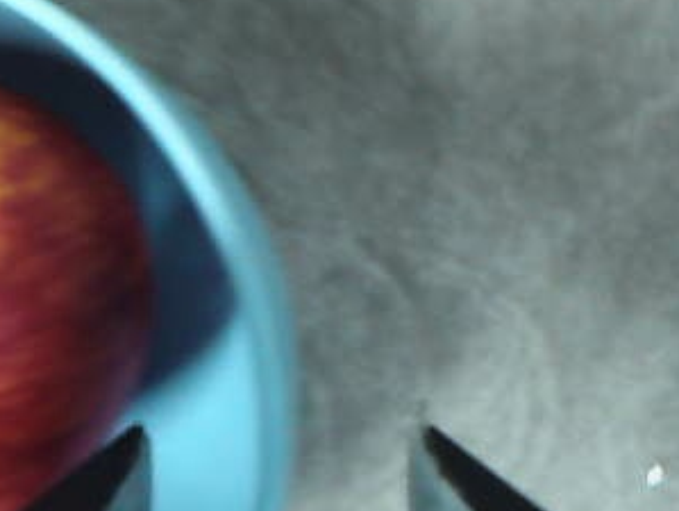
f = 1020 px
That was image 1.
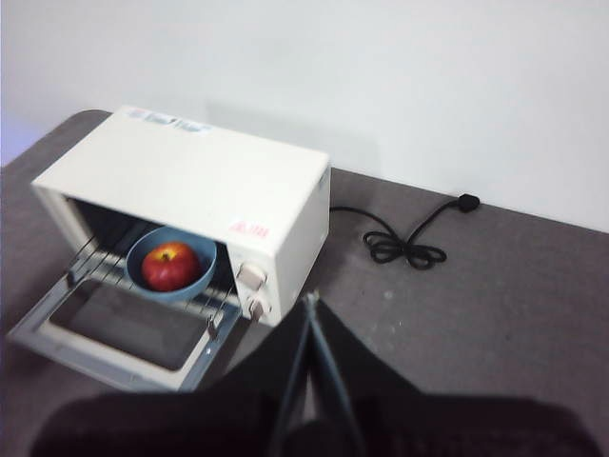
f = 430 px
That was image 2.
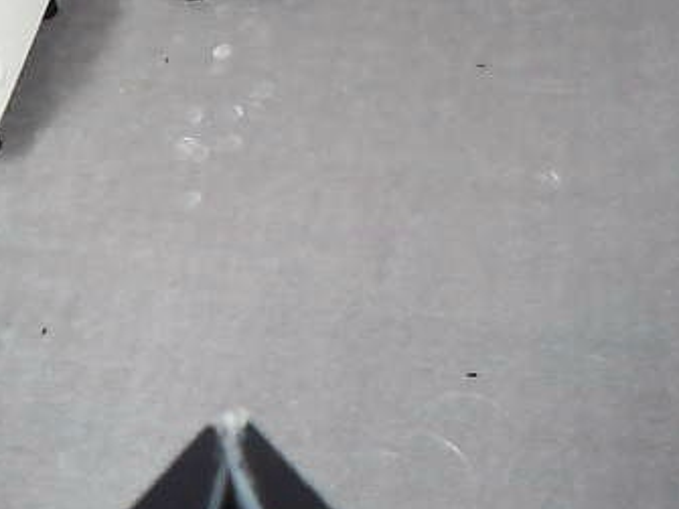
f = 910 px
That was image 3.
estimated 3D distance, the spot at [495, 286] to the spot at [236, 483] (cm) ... 44.5
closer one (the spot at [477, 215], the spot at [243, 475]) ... spot at [243, 475]
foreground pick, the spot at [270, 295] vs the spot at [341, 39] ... spot at [270, 295]
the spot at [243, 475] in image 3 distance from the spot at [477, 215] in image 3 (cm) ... 47.5
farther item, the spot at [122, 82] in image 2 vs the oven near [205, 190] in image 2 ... spot at [122, 82] in image 2
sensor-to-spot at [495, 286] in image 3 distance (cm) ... 54.1
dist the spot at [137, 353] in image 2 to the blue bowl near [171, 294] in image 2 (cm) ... 15.9
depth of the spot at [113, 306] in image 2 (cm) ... 68.6
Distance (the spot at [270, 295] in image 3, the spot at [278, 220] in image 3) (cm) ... 5.7
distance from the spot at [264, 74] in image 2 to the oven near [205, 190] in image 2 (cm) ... 34.5
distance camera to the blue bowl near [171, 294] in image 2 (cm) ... 54.1
